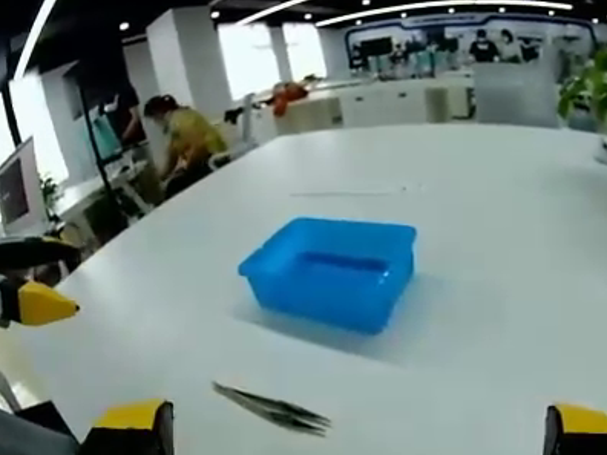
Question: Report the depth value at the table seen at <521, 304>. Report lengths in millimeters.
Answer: 260 millimeters.

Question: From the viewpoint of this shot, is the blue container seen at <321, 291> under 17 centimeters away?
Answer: No.

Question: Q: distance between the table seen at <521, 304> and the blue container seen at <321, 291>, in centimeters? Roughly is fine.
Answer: 20 centimeters.

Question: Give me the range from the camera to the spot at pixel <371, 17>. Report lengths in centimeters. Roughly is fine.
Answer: 494 centimeters.

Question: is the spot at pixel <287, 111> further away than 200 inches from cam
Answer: No.

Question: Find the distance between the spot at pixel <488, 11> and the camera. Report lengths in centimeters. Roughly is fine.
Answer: 392 centimeters.

